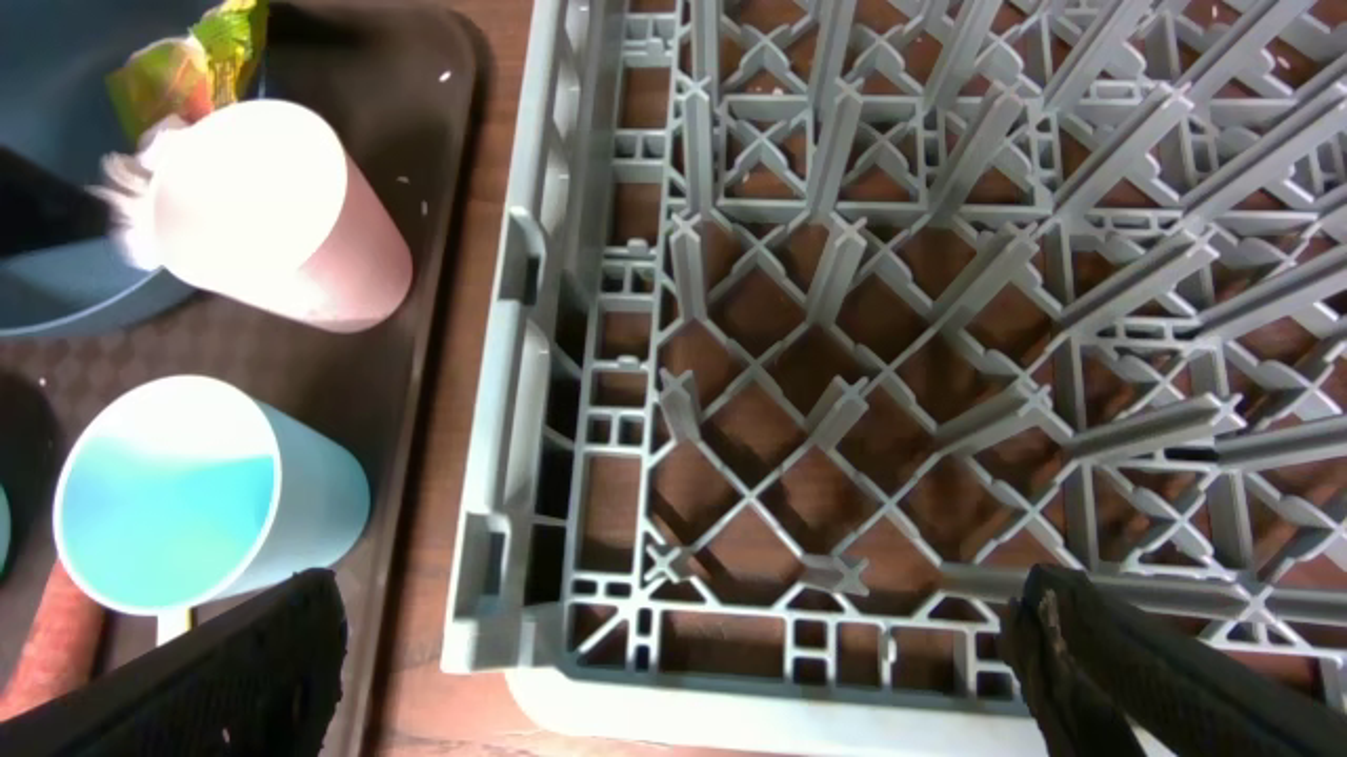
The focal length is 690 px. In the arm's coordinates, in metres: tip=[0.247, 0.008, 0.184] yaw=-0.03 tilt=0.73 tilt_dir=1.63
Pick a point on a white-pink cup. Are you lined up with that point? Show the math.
White-pink cup: pixel (278, 234)
Where the gripper would land if lowered vertically: (706, 598)
Gap right in the image ≈ -0.164 m
Gap up in the image ≈ 0.135 m
Image right, in the arm's axes = (cos(yaw), sin(yaw)) = (cos(-0.03), sin(-0.03)) = (1.000, -0.030)
Image up, in the arm's axes = (-sin(yaw), cos(yaw)) = (0.030, 1.000)
Move = gap right · image right + gap up · image up = -0.164 · (1.000, -0.030) + 0.135 · (0.030, 1.000) = (-0.160, 0.140) m
Target = tip + move = (0.247, 0.008) + (-0.160, 0.140) = (0.087, 0.148) m
Length of the move = √((-0.160)² + 0.140²) = 0.213 m
Lined up (within 0.02 m)? 0.213 ≥ 0.02, so no
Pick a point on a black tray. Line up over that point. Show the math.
Black tray: pixel (375, 64)
Where the gripper would land if lowered vertically: (706, 598)
Gap right in the image ≈ -0.172 m
Gap up in the image ≈ 0.267 m
Image right, in the arm's axes = (cos(yaw), sin(yaw)) = (cos(-0.03), sin(-0.03)) = (1.000, -0.030)
Image up, in the arm's axes = (-sin(yaw), cos(yaw)) = (0.030, 1.000)
Move = gap right · image right + gap up · image up = -0.172 · (1.000, -0.030) + 0.267 · (0.030, 1.000) = (-0.164, 0.272) m
Target = tip + move = (0.247, 0.008) + (-0.164, 0.272) = (0.083, 0.280) m
Length of the move = √((-0.164)² + 0.272²) = 0.318 m
Lined up before moving (within 0.02 m)? 0.318 ≥ 0.02, so no
